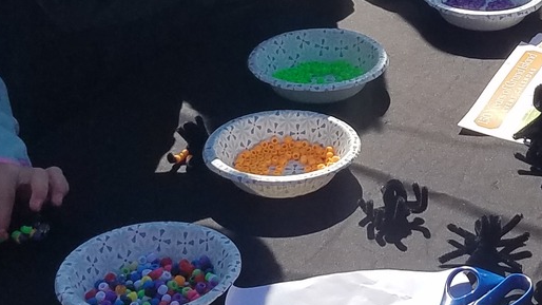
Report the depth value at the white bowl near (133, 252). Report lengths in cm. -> Close to 138.3cm.
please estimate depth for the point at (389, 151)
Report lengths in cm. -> Maybe 159.0cm.
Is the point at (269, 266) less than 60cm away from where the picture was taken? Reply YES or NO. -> NO
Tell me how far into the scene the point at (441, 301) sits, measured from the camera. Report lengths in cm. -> Around 137.5cm.
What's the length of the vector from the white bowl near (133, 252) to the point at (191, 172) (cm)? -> I get 14.9cm.
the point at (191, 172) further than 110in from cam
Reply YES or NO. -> NO
